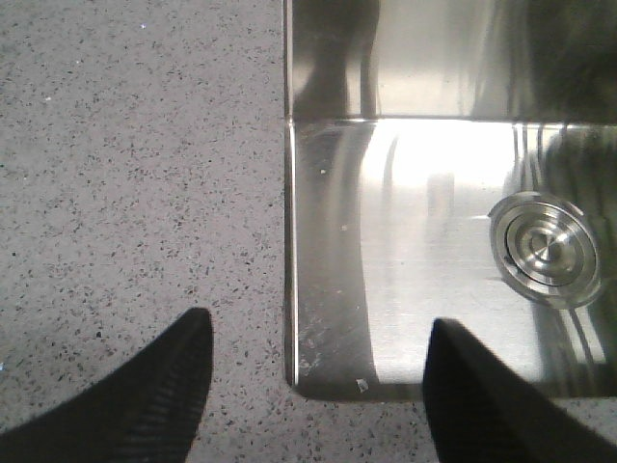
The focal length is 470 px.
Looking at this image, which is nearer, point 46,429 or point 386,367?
point 46,429

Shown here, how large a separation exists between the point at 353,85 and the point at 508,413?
0.461 meters

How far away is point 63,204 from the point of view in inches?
10.77

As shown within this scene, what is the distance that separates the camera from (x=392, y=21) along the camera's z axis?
434 millimetres

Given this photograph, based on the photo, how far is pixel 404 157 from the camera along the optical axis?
534 millimetres

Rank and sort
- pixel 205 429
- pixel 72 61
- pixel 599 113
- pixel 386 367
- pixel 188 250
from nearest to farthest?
pixel 205 429, pixel 188 250, pixel 72 61, pixel 386 367, pixel 599 113

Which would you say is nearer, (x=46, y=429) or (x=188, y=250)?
(x=46, y=429)

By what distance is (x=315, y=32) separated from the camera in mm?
437

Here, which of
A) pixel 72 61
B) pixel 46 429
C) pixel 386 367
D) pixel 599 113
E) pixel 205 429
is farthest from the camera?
pixel 599 113

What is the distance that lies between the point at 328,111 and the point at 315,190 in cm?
9.7

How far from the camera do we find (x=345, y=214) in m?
0.496

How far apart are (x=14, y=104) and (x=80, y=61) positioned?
5.0cm

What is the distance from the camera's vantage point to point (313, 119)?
1.778 ft

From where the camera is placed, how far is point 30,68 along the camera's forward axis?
0.314 metres

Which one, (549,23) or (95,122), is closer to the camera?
(95,122)

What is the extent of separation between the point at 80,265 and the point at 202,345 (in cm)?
17.8

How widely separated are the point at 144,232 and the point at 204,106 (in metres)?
0.094

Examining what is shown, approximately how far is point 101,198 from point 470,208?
0.386 meters

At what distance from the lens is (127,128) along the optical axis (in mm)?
299

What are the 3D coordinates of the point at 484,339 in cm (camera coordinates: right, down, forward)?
(18.0, 12.2, 45.7)

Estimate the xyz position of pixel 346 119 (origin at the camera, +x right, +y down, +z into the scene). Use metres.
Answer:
(0.058, -0.106, 0.547)

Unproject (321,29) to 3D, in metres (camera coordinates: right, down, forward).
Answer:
(0.023, -0.166, 0.435)

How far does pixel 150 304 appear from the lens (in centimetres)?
25.2
